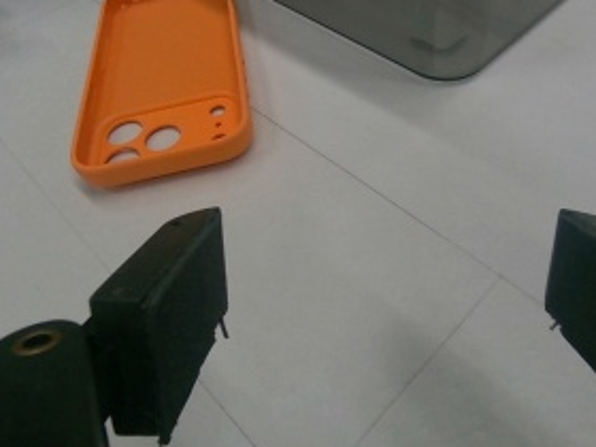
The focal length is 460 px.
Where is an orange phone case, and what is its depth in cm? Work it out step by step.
Position in the image: (164, 113)
Opposite edges: (85, 92), (242, 64)
Apparent span = √((242 - 85)² + (92 - 64)²) = 159 px
Real span ≈ 7.7 cm
Distance = focal length · real span / apparent span = 460 · 7.7 / 159 = 22.3 cm
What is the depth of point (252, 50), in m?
0.244
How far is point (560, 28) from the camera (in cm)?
23.1
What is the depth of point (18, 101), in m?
0.237
